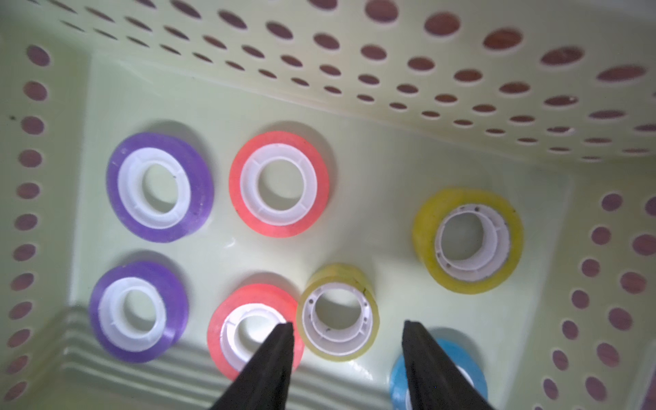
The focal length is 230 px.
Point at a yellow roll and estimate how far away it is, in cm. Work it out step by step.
Location: (452, 200)
Edge pixels: (462, 293), (472, 189)
Apparent span = √((472 - 462)² + (293 - 189)²) = 104 px
True span ≈ 5.1 cm
Distance from the camera = focal length · true span / apparent span = 230 · 5.1 / 104 = 11.3 cm
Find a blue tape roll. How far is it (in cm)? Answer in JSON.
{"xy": [399, 383], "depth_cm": 13.5}
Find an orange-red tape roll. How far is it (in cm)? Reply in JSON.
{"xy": [258, 299], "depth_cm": 13.3}
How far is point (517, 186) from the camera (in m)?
0.13
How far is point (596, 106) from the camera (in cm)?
7.3
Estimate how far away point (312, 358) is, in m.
0.14
